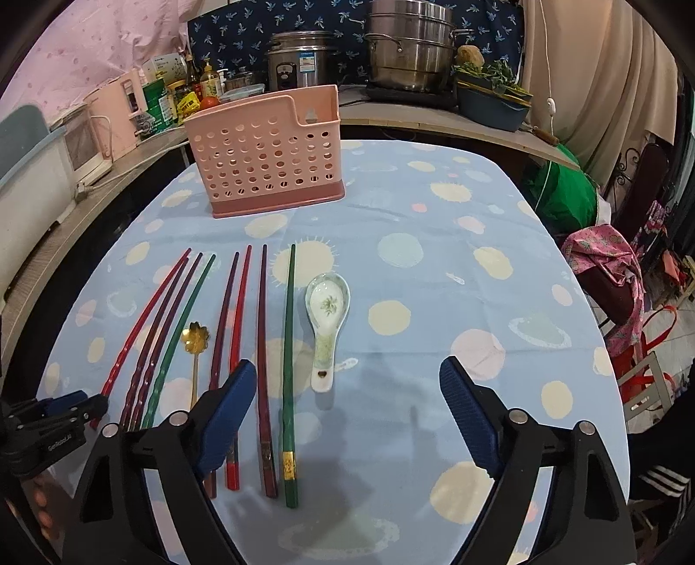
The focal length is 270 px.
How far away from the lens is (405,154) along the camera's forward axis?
0.442 m

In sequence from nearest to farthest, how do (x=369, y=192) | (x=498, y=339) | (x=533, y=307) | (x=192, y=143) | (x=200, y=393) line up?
1. (x=200, y=393)
2. (x=498, y=339)
3. (x=533, y=307)
4. (x=192, y=143)
5. (x=369, y=192)

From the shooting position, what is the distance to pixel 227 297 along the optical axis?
0.782 ft

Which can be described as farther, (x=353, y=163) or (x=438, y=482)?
(x=353, y=163)

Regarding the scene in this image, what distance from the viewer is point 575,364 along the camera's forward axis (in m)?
0.177

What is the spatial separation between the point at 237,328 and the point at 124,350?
0.141m

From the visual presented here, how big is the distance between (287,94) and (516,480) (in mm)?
390

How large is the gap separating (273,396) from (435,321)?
142 mm

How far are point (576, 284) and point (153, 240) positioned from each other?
571 millimetres

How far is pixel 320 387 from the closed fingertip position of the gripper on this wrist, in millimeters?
69

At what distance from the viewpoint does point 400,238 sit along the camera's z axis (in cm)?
28.1

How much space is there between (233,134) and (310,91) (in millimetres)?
114

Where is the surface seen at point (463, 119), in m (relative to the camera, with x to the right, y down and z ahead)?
(0.320, -0.483, 0.592)

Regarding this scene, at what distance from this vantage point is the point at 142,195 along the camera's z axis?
51.2 centimetres

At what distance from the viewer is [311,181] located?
31.6 centimetres

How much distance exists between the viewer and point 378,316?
222 millimetres

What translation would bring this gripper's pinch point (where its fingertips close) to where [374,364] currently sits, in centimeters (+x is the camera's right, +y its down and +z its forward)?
(1.7, 1.7, 6.6)

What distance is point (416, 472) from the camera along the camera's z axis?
143 mm

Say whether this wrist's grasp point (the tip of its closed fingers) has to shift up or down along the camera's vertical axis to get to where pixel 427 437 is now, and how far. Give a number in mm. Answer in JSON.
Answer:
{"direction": "down", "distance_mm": 62}

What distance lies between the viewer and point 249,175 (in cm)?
29.3

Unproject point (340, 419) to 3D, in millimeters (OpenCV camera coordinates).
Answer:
(-6, 87, 170)

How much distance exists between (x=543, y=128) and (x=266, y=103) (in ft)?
3.379

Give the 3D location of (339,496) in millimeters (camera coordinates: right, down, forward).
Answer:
(-6, 130, 135)

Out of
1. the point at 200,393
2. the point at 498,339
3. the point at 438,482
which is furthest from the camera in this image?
the point at 498,339

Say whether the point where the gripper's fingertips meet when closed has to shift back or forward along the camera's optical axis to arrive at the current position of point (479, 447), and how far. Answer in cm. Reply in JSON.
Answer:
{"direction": "back", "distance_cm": 6.1}

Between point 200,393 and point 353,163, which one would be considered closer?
point 200,393

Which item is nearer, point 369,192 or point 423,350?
point 423,350
